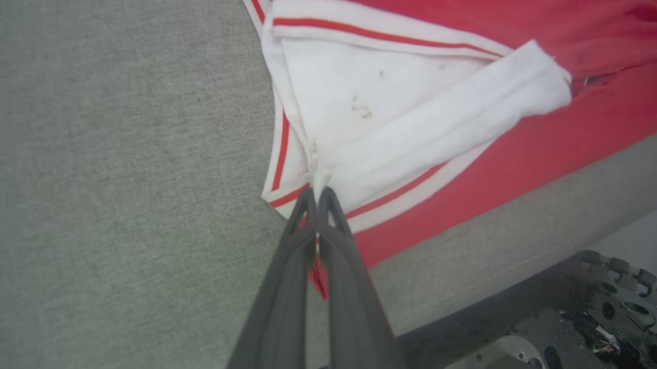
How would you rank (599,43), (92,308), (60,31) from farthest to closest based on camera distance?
(599,43)
(60,31)
(92,308)

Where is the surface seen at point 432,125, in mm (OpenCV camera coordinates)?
(54, -26, 129)

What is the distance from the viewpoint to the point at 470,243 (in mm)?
143

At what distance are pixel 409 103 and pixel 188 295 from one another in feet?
0.486

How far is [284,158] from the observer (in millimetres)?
130

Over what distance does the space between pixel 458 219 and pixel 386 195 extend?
4.6cm

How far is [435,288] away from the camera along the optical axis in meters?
0.139

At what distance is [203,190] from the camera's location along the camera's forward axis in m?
0.125

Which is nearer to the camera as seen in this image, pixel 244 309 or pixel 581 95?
pixel 244 309

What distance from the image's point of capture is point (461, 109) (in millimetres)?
129

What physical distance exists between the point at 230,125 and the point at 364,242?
3.66 inches

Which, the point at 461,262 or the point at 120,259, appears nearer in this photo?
the point at 120,259

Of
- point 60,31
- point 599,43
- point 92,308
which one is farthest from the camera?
point 599,43

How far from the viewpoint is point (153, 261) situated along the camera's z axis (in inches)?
4.65

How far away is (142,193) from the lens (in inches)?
4.76

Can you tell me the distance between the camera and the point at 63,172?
117mm

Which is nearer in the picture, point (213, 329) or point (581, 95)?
point (213, 329)

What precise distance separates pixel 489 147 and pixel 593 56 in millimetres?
100

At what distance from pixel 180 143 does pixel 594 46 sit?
262mm

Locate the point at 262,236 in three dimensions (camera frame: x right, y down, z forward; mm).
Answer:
(-33, 31, 127)

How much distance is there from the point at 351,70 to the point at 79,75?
0.145 m

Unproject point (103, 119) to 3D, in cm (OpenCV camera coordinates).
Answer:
(-11.3, -2.9, 12.4)

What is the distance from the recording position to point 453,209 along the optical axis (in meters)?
0.141
